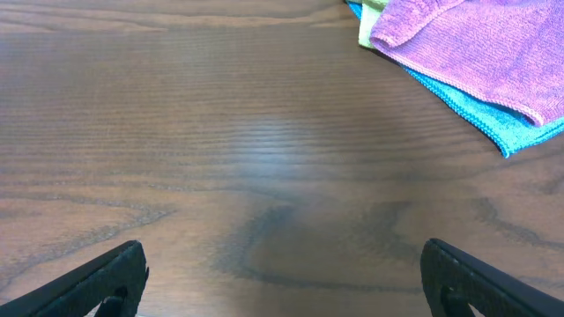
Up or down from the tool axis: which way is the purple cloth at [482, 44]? up
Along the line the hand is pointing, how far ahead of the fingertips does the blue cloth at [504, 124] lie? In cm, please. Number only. 13.5
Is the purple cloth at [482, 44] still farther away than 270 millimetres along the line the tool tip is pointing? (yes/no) No
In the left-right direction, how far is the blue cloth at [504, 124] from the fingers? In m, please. right by 0.170
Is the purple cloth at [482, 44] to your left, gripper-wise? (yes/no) No
